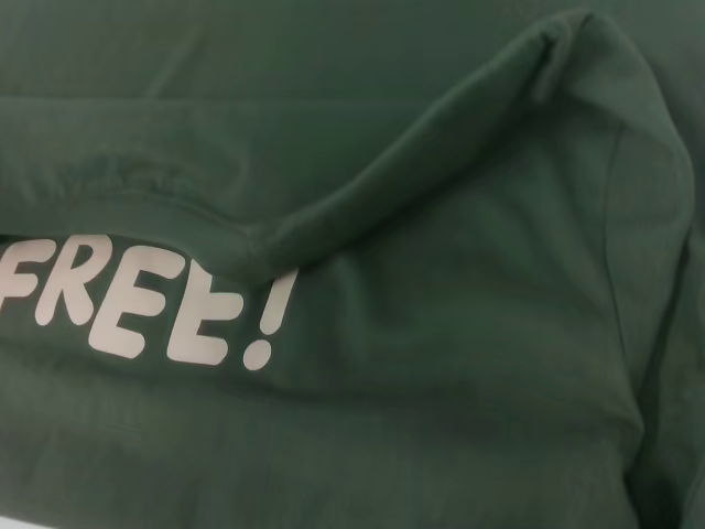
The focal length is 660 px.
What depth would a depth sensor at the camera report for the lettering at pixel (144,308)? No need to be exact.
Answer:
Approximately 31 centimeters.
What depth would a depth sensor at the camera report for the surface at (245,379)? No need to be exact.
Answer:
Approximately 28 centimeters.
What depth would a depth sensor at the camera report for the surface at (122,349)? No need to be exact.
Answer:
Approximately 30 centimeters.
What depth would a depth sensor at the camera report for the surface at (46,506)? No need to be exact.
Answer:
Approximately 28 centimeters.
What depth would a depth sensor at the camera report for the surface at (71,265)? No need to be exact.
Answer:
Approximately 34 centimeters.
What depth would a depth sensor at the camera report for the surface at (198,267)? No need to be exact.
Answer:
Approximately 31 centimeters.
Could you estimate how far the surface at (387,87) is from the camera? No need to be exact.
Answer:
Approximately 32 centimeters.
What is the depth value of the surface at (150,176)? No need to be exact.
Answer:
Approximately 35 centimeters.
